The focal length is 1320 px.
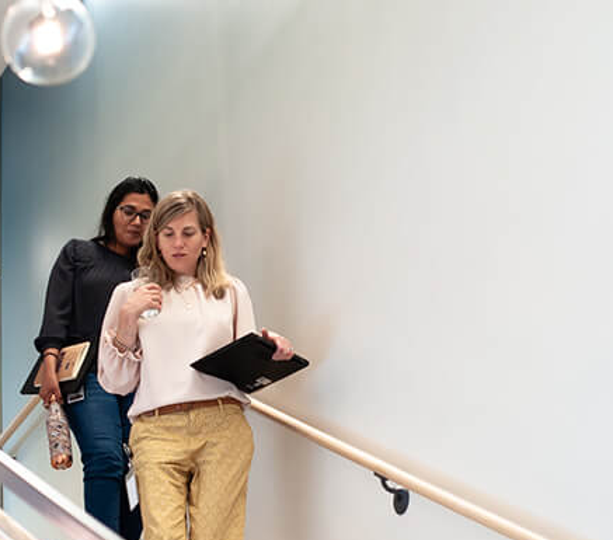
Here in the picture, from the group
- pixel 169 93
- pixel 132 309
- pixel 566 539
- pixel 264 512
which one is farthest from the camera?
pixel 169 93

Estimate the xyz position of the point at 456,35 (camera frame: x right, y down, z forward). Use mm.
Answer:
(402, -629, 3584)

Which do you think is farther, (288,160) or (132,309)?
(288,160)

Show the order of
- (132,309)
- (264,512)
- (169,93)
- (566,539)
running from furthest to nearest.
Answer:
1. (169,93)
2. (264,512)
3. (132,309)
4. (566,539)

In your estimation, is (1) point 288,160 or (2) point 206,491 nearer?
(2) point 206,491

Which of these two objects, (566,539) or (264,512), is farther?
(264,512)

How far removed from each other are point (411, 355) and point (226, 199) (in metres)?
1.34

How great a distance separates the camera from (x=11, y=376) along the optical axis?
21.6 ft

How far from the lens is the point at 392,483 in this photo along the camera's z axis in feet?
12.0

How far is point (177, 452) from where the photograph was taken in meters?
3.59

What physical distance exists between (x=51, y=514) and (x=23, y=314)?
4644mm

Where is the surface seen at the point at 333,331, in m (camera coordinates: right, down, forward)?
(0.08, 0.19, 4.01)

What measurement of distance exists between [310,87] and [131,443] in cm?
132

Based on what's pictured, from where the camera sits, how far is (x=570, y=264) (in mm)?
3092

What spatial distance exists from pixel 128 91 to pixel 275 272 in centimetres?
164

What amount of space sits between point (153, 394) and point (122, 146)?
2.24 metres

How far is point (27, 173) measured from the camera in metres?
6.69

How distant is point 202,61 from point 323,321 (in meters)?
1.40

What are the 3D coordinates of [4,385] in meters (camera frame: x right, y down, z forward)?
(-1.54, 0.59, 6.63)

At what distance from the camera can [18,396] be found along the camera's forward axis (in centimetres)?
652

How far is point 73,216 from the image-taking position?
6.09 m

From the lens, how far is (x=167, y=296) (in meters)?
3.79

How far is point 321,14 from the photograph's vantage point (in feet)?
13.9
